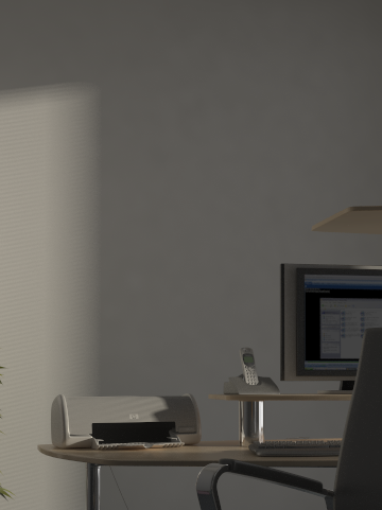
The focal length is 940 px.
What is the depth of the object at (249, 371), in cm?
298.9
